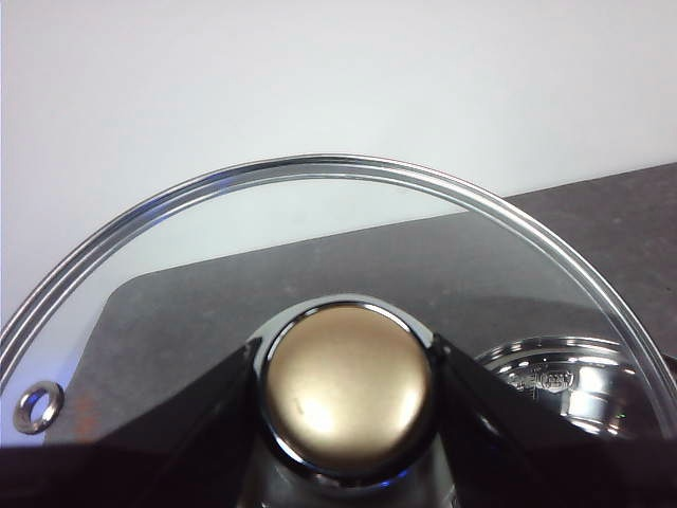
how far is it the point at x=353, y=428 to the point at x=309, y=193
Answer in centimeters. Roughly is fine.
74 cm

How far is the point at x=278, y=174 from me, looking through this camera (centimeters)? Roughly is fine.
20 cm

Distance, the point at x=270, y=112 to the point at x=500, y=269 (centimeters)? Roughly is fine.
42 cm

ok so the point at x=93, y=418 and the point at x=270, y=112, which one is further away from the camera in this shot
the point at x=270, y=112

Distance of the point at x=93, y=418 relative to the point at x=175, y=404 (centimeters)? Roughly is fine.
62 cm

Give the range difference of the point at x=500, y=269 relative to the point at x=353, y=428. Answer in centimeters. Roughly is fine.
63 cm

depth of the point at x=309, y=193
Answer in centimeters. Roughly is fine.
82 cm

